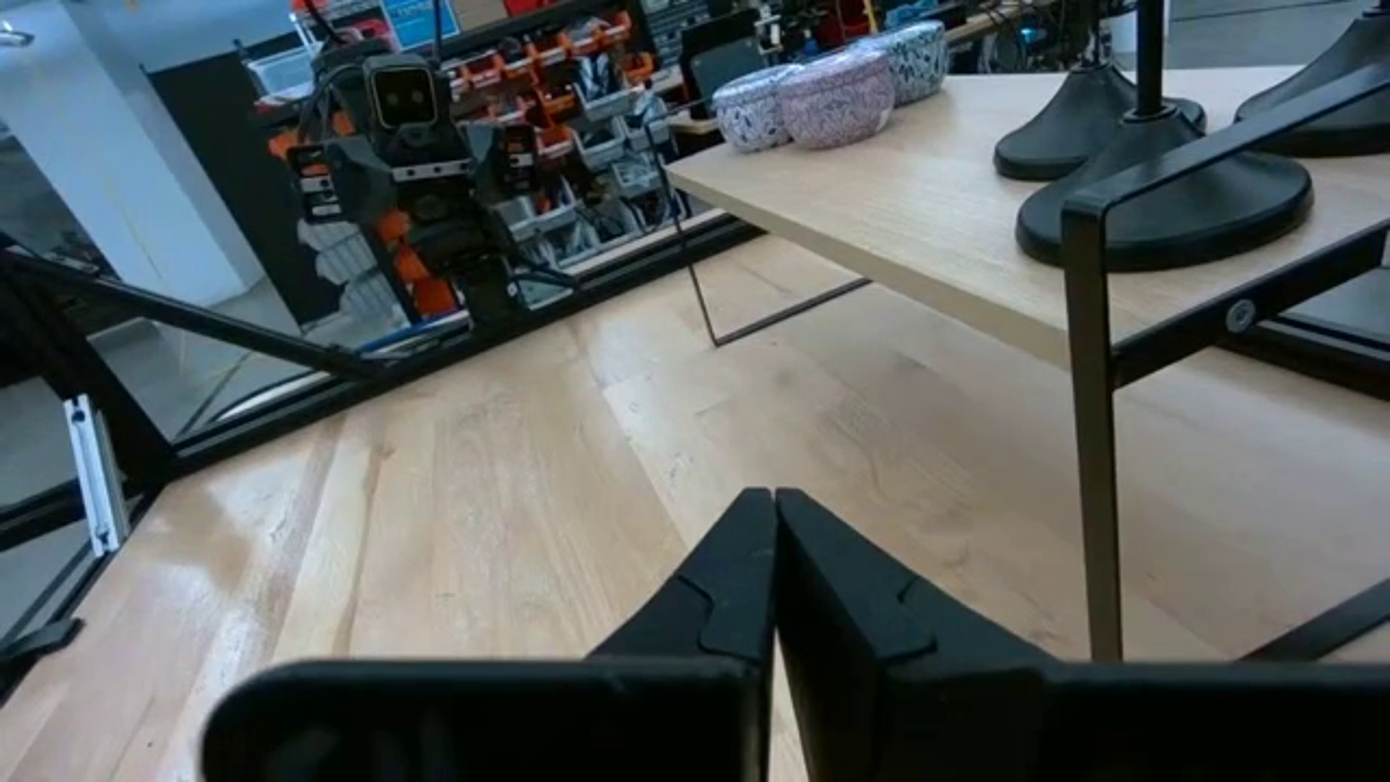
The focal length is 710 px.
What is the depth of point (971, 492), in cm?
33.7
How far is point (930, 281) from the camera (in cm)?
20.9
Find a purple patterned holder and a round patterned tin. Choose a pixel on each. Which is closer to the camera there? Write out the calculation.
Purple patterned holder: pixel (832, 96), depth: about 38.0 cm
Round patterned tin: pixel (746, 98), depth: about 43.1 cm
Depths: 38.0 < 43.1
Answer: purple patterned holder
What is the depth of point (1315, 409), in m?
0.31
